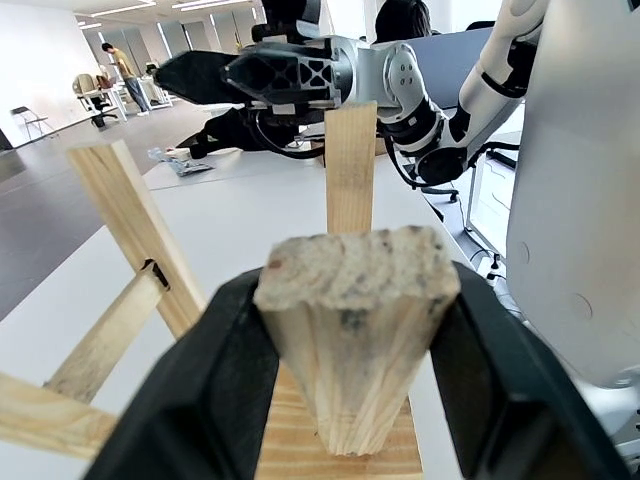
How far off is point (402, 96) from point (330, 242)? Give it in centimeters. Tell me briefly.
approx 29.0 cm

How far off is point (246, 323) from point (441, 259)? Give it in centimeters. Tell me briefly.
approx 4.7 cm

How far off is point (175, 178) from point (422, 107)? Give it in centimeters. Tell me briefly.
approx 73.3 cm

How far is point (175, 178) from me, looking through this camera? Give it in centimeters. Tell me briefly.
83.1 cm.

depth of point (402, 96)
Give it in centimeters. Tell me briefly.
Its depth is about 31.1 cm.

